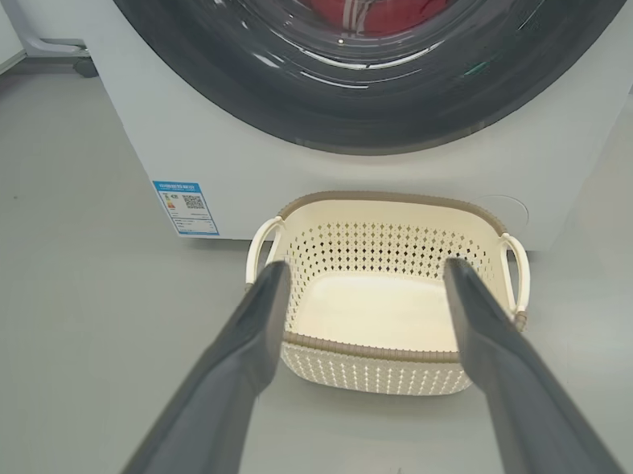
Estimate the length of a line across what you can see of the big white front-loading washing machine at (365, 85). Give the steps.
Physical size ≈ 56.6 cm
Edge pixels: (104, 85), (630, 85)
Apparent size = 630 - 104 = 526 px
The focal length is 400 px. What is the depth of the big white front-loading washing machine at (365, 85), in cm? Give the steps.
Depth = focal length × physical size / apparent size = 400 × 56.6 / 526 = 43.0 cm
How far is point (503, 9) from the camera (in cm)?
34.7
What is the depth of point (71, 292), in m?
0.56
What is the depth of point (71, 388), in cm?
46.1
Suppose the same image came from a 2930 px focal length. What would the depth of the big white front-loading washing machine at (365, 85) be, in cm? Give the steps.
Depth = focal length × physical size / apparent size = 2930 × 56.6 / 526 = 315.3 cm
